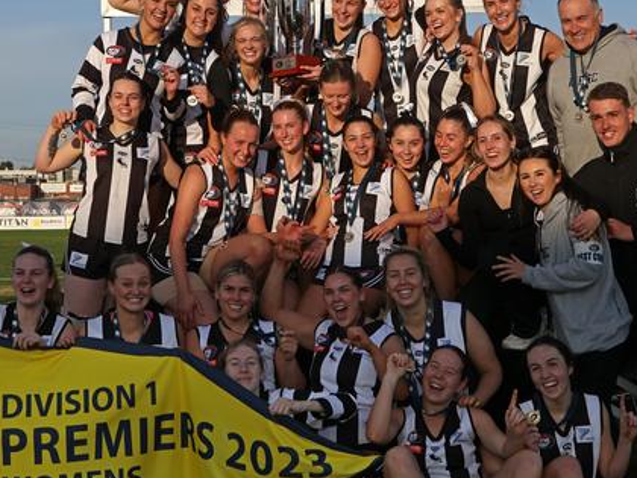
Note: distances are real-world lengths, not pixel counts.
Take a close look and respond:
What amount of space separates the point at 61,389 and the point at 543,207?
2454 millimetres

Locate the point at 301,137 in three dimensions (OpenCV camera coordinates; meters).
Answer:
(-0.10, -0.56, 5.35)

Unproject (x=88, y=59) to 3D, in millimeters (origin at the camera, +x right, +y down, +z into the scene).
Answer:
(-1464, -1140, 6138)

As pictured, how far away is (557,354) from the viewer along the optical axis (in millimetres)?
4120

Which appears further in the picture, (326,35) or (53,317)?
(326,35)

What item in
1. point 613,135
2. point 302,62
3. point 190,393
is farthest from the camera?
point 302,62

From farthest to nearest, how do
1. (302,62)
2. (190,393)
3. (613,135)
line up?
(302,62), (613,135), (190,393)

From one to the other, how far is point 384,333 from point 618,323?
1197mm

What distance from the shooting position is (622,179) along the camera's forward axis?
4.95m

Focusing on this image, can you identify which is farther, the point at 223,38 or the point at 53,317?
the point at 223,38

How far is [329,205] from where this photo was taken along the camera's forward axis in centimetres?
535

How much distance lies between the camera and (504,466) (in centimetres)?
399

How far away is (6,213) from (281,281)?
140 ft

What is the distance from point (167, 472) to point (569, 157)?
2845 millimetres

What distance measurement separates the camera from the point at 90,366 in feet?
13.7

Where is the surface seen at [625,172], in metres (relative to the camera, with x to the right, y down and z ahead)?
(1.55, -0.34, 4.94)

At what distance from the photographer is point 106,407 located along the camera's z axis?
4.14m

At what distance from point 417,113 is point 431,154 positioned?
0.31 metres

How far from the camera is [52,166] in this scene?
5684mm

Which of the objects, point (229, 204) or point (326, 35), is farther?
point (326, 35)

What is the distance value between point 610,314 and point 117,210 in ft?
8.99

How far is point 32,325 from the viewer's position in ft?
14.7

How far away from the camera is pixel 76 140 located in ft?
18.5
